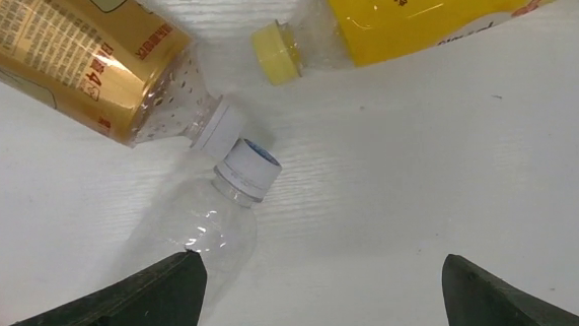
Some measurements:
Is the yellow bottle @ (x=428, y=5) the wrong answer to 'which is more to the left in this image, the yellow bottle @ (x=428, y=5) or the amber bottle @ (x=73, y=49)?' yes
Would a gripper nudging the amber bottle @ (x=73, y=49) straight to the image's closest side edge push it right or left? left
